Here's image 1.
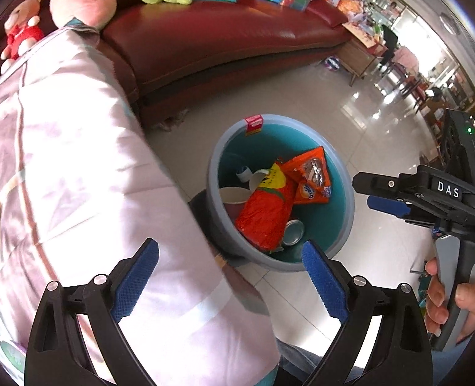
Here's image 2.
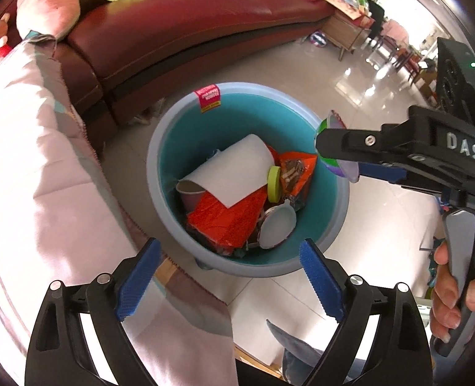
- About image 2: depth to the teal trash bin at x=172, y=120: 18.5 cm
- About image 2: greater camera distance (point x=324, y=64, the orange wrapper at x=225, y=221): point x=324, y=64
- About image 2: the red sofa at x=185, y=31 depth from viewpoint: 35.9 cm
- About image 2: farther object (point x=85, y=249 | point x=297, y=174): point x=297, y=174
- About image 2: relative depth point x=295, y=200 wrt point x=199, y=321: 13.9 cm
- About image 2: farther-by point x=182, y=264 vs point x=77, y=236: 44.5 cm
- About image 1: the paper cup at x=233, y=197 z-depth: 33.6 cm
